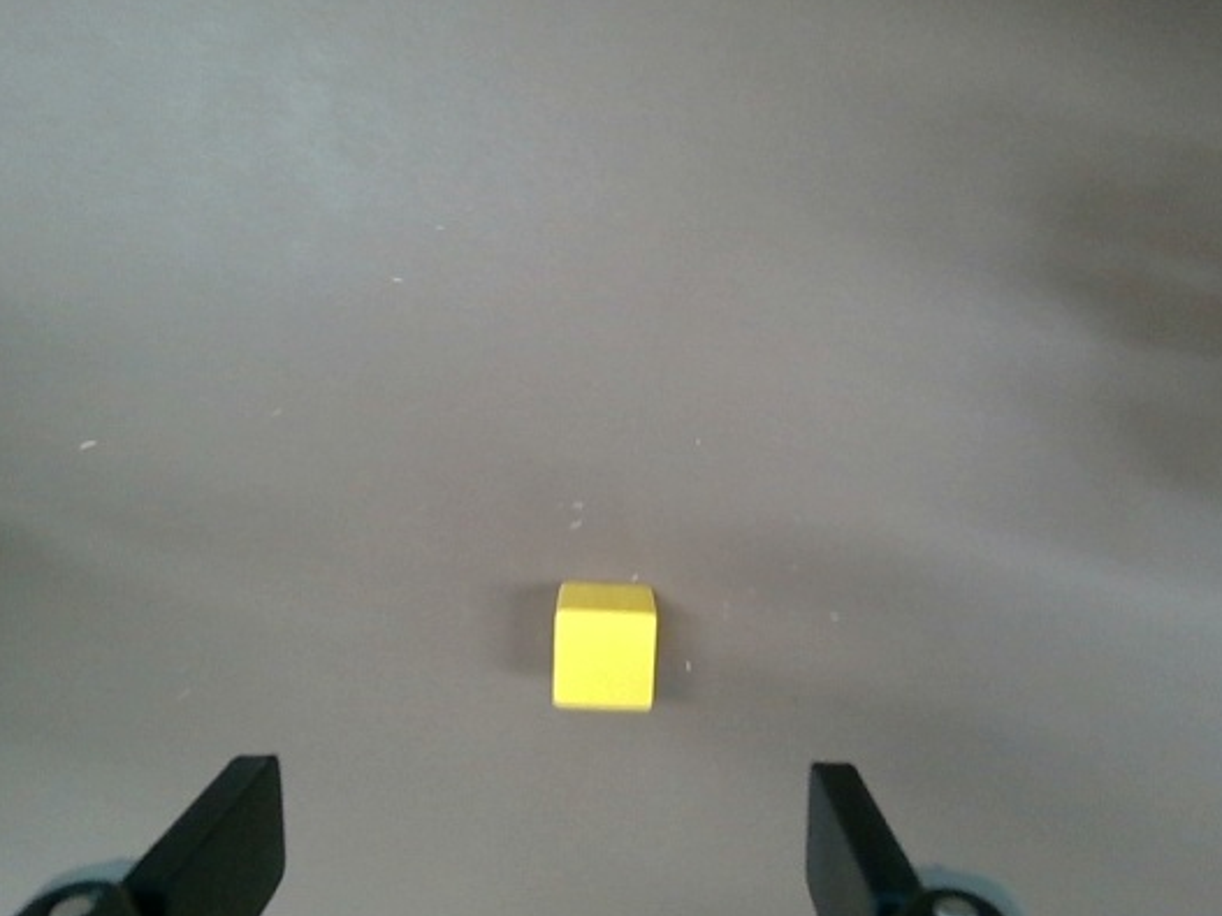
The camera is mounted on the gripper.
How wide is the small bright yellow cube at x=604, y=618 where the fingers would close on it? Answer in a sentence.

My estimate is 49 millimeters.

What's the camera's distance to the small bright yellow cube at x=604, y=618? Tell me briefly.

Roughly 443 millimeters from the viewpoint.

